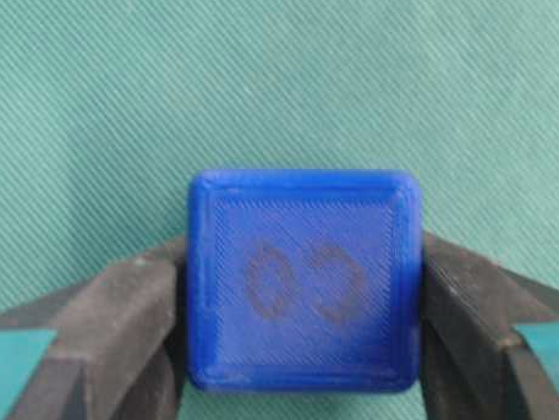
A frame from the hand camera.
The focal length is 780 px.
- the point at column 92, row 126 distance from the blue block at column 302, row 281 (centimetres): 7.1
- the point at column 115, row 27 distance from the point at column 38, row 361 (centimetres): 10.5
- the point at column 275, row 283 distance from the point at column 351, row 200 (centimetres): 2.0
- the point at column 277, row 239 distance from the point at column 332, row 360 (centimetres): 2.3
- the point at column 275, row 283 range from camera (centimetres): 13.6
- the blue block at column 302, row 281 depth (from camera) (centimetres): 13.6
- the point at column 277, row 239 depth from viewpoint (centimetres): 13.6
- depth at the point at column 115, row 27 (centimetres): 17.9
